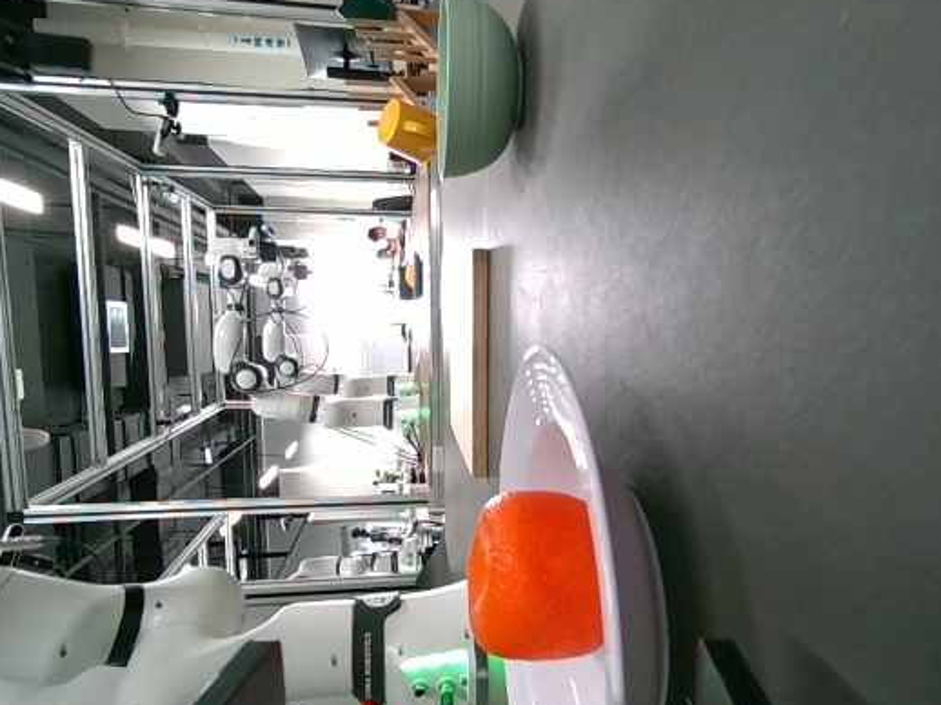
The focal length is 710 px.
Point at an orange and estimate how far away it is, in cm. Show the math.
Position in the image: (536, 605)
Edge pixels: (526, 491), (538, 657)
Size in pixels = √((538 - 526)² + (657 - 491)²) = 166 px
True size ≈ 6.3 cm
Depth = focal length · true size / size in pixels = 710 · 6.3 / 166 = 26.9 cm
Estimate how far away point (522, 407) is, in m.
0.330
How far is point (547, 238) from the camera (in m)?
0.429
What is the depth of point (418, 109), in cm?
97.7
